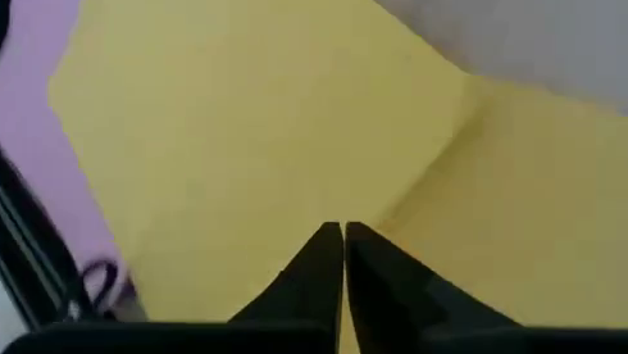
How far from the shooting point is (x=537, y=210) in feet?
0.538

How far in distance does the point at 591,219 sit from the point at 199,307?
213 millimetres

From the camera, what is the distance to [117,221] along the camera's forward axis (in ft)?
1.003

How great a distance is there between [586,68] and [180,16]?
23.1 cm

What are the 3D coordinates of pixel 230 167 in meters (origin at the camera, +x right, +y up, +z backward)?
(-0.051, 0.006, -0.247)

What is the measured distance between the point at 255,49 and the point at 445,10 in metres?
0.106

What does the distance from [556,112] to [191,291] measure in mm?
222

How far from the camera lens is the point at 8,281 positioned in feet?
1.212

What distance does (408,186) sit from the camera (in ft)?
0.625

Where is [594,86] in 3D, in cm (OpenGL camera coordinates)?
(10.3, 3.3, -15.6)

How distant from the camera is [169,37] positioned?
0.275m

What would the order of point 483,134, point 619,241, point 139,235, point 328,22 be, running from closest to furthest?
1. point 619,241
2. point 483,134
3. point 328,22
4. point 139,235

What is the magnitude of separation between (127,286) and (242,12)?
0.209 meters

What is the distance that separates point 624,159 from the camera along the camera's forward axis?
0.151 meters

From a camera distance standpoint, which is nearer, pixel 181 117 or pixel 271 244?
pixel 271 244

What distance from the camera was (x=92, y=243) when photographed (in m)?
0.323

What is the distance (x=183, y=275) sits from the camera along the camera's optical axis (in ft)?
0.878

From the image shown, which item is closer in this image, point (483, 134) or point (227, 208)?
point (483, 134)

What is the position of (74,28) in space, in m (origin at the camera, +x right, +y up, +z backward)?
(-0.204, 0.126, -0.338)

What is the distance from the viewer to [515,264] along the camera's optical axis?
16.8 centimetres

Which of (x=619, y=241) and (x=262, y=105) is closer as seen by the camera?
(x=619, y=241)

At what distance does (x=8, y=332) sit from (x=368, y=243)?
17.19 inches

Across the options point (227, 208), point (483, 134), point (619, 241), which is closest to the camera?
point (619, 241)
